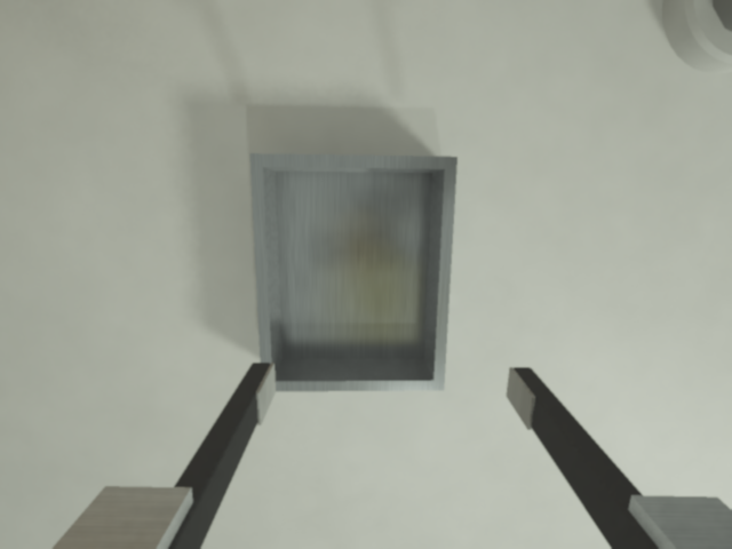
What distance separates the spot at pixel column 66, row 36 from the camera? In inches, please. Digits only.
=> 9.4
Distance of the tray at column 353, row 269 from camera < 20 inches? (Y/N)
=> Y
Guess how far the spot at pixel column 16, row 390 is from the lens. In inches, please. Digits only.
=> 11.2
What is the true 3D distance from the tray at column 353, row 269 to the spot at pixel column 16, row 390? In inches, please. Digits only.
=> 10.8
